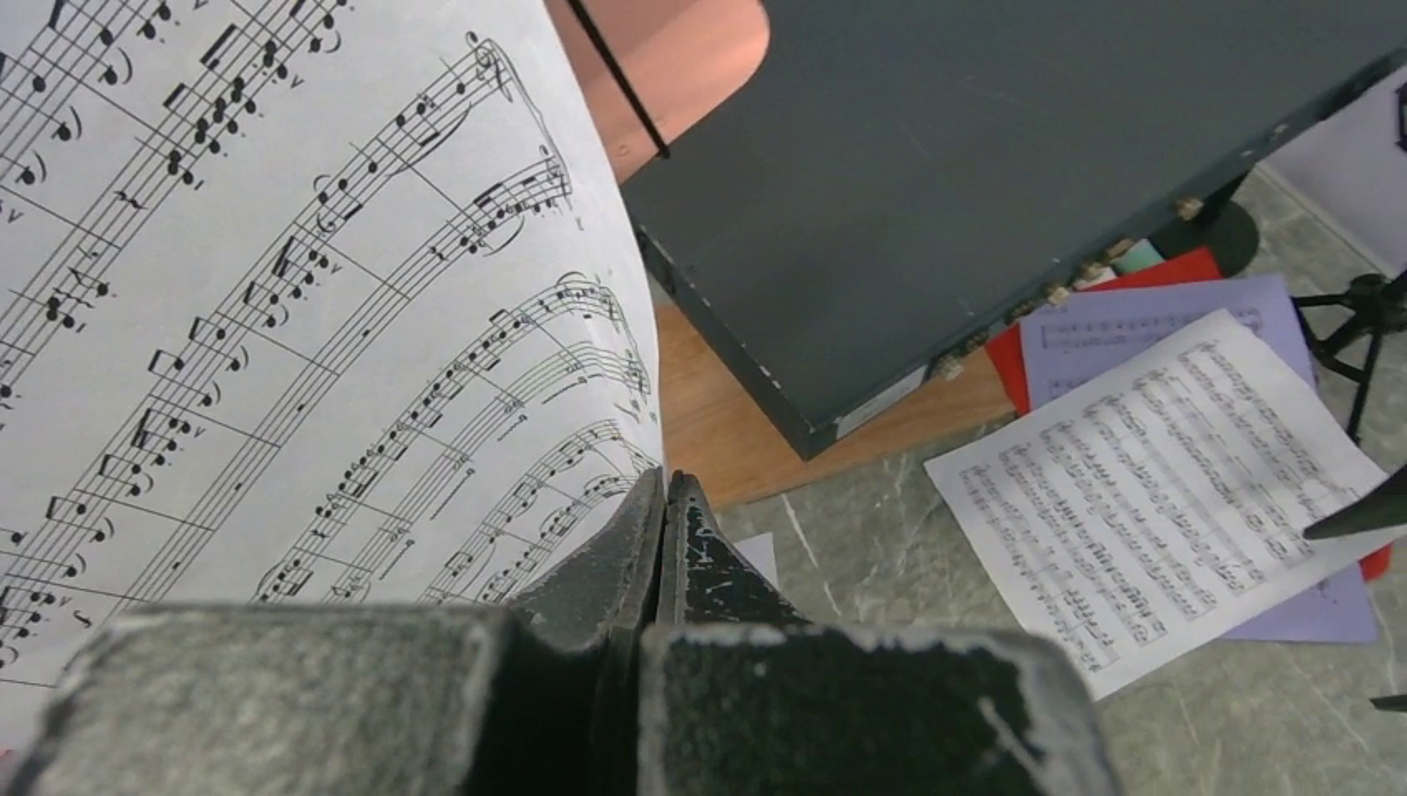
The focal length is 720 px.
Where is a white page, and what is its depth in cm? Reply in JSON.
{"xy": [1135, 501], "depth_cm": 56.9}
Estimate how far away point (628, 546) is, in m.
0.100
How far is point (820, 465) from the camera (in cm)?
61.2
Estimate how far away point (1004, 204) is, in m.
0.342
